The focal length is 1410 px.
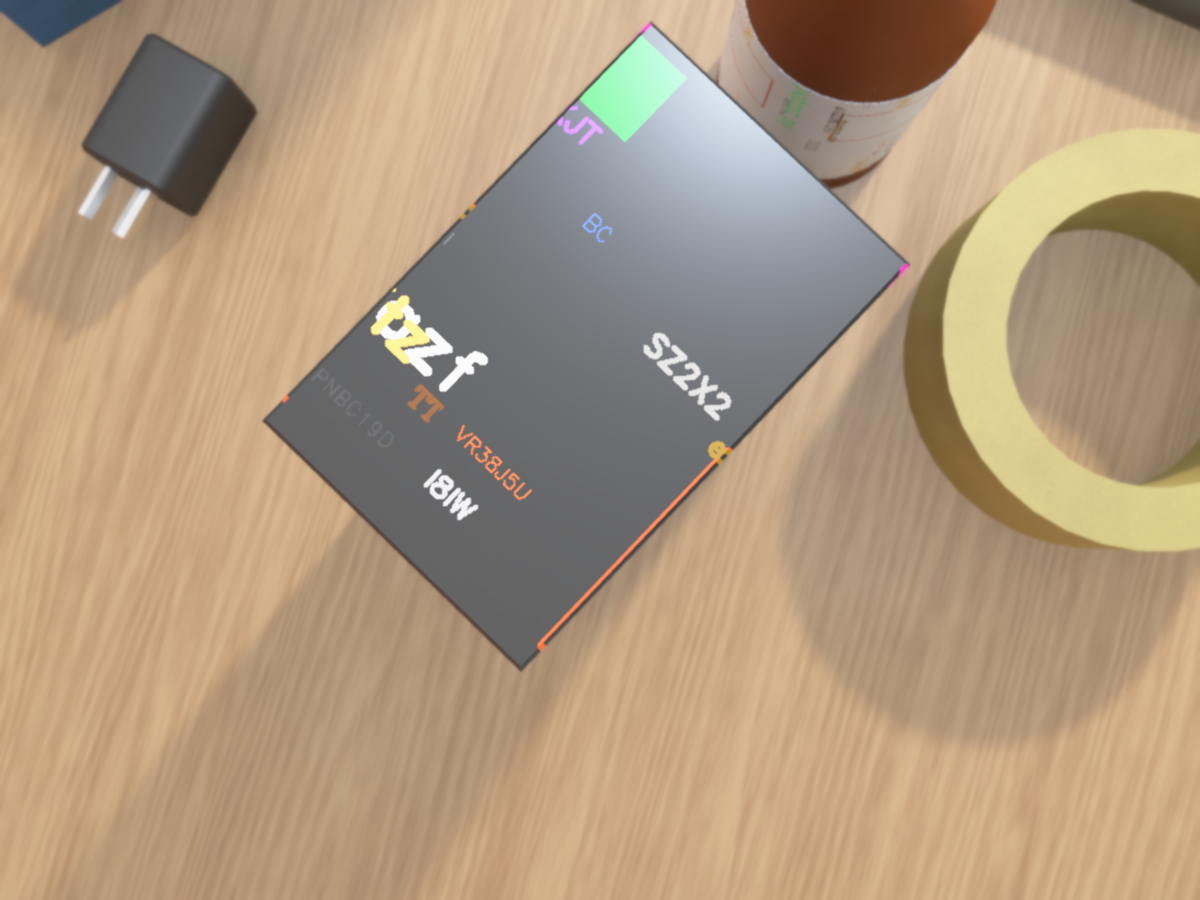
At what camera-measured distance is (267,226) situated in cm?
40.9

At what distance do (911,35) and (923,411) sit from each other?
0.403ft

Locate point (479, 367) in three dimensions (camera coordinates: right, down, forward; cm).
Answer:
(-2.1, -1.4, 24.4)

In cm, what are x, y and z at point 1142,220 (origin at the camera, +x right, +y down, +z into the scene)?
(15.0, -6.4, 39.0)

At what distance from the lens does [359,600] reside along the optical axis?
40.3 centimetres

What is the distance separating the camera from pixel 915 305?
39.9cm

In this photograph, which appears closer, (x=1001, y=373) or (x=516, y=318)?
(x=516, y=318)

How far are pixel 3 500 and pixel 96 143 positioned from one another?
10.7cm

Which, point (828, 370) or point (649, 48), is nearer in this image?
point (649, 48)

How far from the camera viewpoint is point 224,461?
0.405 meters

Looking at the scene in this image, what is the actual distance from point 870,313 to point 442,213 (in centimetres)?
12.7

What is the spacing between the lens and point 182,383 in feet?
1.334

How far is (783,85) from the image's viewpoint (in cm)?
33.1

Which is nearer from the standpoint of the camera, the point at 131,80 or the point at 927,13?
the point at 927,13

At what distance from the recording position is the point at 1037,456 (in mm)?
356

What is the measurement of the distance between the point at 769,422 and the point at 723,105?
0.554 feet

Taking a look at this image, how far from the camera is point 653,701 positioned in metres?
0.401
